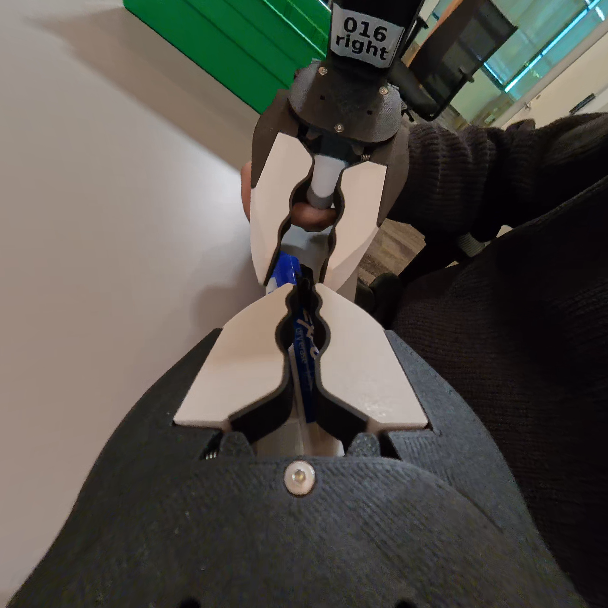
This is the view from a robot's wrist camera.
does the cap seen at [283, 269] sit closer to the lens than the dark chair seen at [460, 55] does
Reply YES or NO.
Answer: YES
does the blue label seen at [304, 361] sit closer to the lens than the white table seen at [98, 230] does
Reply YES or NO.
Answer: YES
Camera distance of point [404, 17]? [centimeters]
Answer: I'd estimate 12.8 cm.
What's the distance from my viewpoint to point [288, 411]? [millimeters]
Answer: I'd say 80 mm.
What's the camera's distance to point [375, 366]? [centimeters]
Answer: Roughly 8.0 cm from the viewpoint.
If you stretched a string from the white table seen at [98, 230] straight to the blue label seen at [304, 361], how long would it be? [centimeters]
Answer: Around 17.6 cm, point to point.
